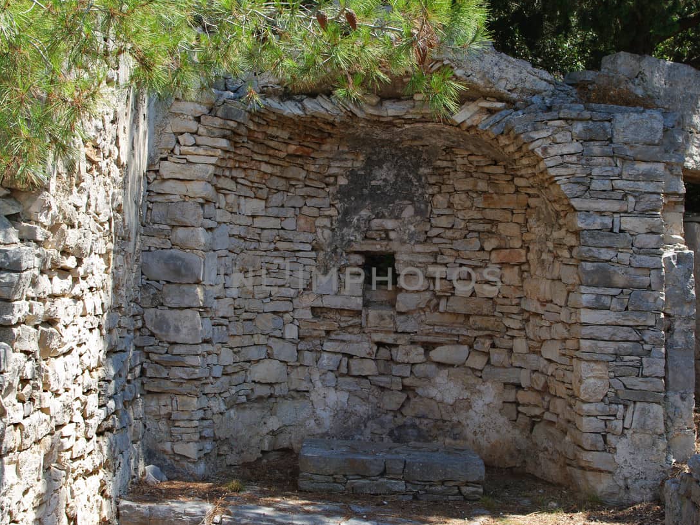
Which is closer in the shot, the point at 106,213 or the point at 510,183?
the point at 106,213

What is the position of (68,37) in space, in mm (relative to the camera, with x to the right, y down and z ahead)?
(-1205, -961, 3394)

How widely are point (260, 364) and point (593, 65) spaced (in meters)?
5.47

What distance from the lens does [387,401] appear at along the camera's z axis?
726 centimetres

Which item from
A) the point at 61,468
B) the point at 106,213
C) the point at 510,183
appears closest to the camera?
the point at 61,468

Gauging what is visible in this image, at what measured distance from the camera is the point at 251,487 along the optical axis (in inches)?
240

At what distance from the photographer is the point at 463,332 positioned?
7240 millimetres

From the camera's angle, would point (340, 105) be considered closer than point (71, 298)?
No

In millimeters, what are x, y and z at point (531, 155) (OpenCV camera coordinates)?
(1452, -855, 6343)

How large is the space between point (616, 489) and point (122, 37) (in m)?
4.83

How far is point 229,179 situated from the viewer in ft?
21.2

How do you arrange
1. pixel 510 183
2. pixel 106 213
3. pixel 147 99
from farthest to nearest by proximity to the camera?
pixel 510 183, pixel 147 99, pixel 106 213

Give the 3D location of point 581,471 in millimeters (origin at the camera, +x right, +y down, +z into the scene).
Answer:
(1828, 1652, 6207)

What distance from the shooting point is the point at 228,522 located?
207 inches

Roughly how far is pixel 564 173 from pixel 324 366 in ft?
8.90

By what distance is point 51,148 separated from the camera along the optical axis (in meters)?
3.51

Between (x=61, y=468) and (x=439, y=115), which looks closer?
(x=61, y=468)

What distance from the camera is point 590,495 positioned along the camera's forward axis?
6.12 metres

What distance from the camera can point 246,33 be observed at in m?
4.15

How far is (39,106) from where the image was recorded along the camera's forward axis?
3311mm

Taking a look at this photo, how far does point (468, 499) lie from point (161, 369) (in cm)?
257

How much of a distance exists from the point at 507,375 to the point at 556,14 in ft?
13.0

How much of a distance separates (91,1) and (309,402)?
4.51m
